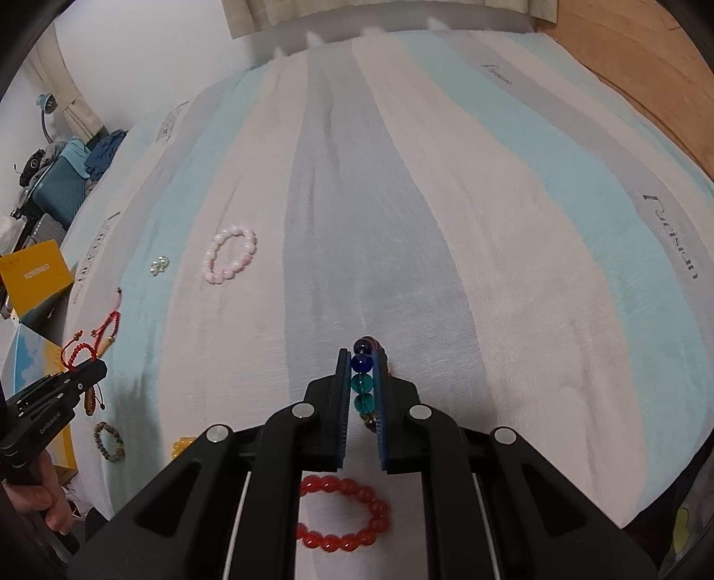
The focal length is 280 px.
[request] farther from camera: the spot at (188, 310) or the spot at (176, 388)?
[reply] The spot at (188, 310)
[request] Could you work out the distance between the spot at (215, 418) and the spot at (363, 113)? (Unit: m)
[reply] 0.484 m
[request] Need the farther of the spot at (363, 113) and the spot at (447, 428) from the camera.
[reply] The spot at (363, 113)
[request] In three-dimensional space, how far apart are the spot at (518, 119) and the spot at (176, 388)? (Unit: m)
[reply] 0.600 m
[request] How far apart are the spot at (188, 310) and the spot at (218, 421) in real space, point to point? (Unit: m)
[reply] 0.125 m
